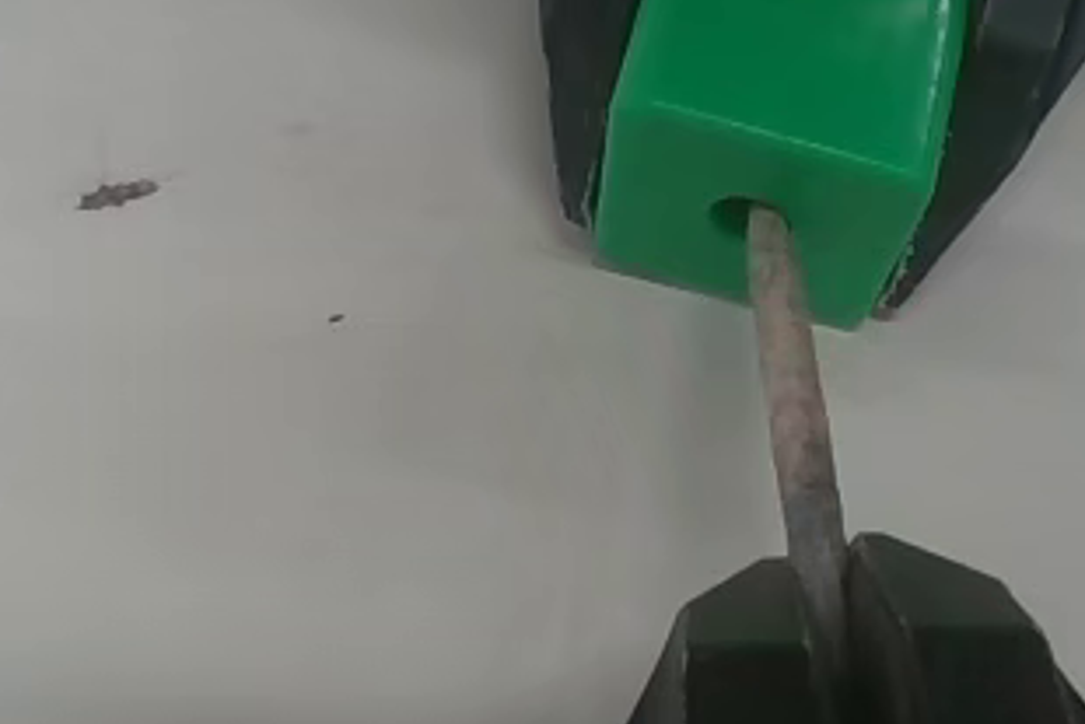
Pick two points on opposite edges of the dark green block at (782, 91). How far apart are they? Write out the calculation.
Real size ≈ 2.8 cm
Opposite edges: (627, 51), (945, 135)
Size in the image = sqrt((945 - 627)^2 + (135 - 51)^2) = 329 px
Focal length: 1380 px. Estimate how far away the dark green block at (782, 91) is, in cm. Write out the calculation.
Depth = focal length * real size / size in the image = 1380 * 2.8 / 329 = 11.7 cm
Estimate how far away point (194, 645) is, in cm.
12.1
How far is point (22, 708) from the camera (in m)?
0.117
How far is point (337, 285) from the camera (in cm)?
13.5
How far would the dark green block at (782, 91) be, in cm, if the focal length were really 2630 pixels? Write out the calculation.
Depth = focal length * real size / size in the image = 2630 * 2.8 / 329 = 22.4 cm
